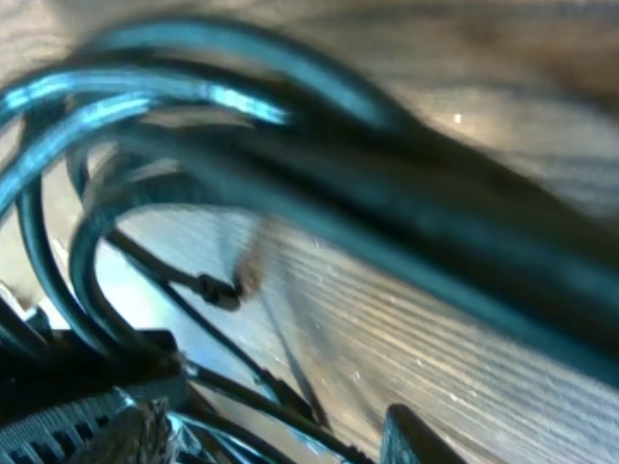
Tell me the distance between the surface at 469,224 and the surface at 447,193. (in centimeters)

~0.5 centimeters

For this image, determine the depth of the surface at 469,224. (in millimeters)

It's roughly 75 millimeters from the lens.

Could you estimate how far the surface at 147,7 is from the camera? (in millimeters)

Depth: 128 millimeters.

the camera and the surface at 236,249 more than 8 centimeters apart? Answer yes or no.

yes

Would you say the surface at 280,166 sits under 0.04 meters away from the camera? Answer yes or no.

no

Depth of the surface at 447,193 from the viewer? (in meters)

The depth is 0.077 meters.

